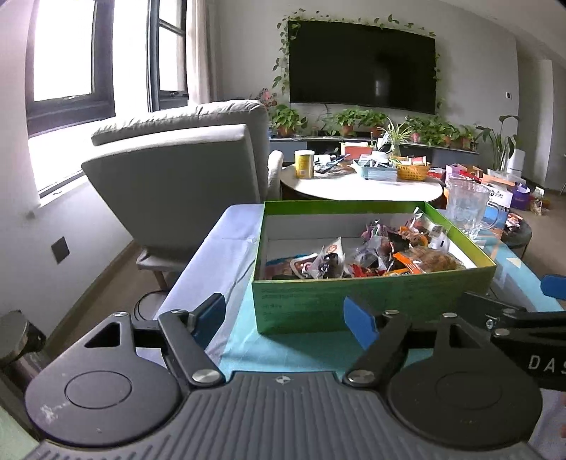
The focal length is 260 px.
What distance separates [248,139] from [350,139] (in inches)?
76.97

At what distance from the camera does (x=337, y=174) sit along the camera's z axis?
1166mm

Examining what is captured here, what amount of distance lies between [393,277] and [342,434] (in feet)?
0.68

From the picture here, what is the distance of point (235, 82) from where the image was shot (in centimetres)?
232.7

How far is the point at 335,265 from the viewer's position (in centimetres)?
29.0

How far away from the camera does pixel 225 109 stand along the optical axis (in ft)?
2.20

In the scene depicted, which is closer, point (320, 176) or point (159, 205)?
point (159, 205)

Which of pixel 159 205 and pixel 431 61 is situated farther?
pixel 431 61

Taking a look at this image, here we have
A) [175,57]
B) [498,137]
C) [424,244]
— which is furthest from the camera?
[498,137]

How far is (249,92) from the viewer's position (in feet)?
7.80

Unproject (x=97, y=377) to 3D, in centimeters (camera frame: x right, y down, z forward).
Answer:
(-4.8, 3.7, 5.0)

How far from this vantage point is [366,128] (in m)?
2.39

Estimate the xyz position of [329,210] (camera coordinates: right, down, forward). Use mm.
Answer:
(75, -42, 419)

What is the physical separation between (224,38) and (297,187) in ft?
7.23

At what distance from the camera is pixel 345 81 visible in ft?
7.41

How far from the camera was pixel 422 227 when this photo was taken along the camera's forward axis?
364 millimetres

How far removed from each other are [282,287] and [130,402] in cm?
19.1

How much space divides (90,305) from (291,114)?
2.22 metres

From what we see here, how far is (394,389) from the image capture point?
0.05 meters

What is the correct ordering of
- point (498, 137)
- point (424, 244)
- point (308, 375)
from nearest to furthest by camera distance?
point (308, 375)
point (424, 244)
point (498, 137)

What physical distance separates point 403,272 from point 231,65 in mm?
2714

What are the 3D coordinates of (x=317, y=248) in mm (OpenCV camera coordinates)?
(54, 19, 406)

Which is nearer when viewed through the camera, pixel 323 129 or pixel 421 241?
pixel 421 241
